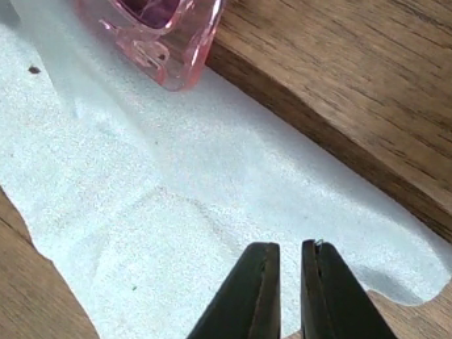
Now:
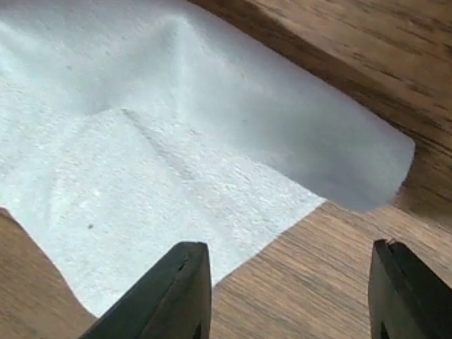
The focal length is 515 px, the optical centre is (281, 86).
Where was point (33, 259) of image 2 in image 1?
[59, 294]
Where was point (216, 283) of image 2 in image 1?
out of view
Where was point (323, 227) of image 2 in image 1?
hidden
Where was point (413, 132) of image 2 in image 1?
[440, 224]
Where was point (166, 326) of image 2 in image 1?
on the gripper
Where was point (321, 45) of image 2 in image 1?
[369, 139]
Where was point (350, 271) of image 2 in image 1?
out of view
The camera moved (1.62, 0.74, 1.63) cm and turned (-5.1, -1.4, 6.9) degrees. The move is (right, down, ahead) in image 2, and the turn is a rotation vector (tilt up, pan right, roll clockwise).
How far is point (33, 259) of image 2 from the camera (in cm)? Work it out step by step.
Same point in image 1: (59, 294)
Lens distortion: small
With the camera's turn undone = (59, 294) rotated by (5.1, 1.4, -6.9) degrees = (103, 264)
Parallax in x = 103 - 33 = 70 px
Pixels from centre = 103 - 281 = -178 px
Depth = (focal length × move right - pixels from centre × move ahead) / parallax = (515 × 1.62 - (-178) × 1.63) / 70 = (834.3 - (-290.14)) / 70 = 1124.44 / 70 = 16.1 cm
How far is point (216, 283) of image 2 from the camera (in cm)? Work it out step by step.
Same point in image 1: out of view, so can't triangulate
Estimated depth ≈ 13.4 cm
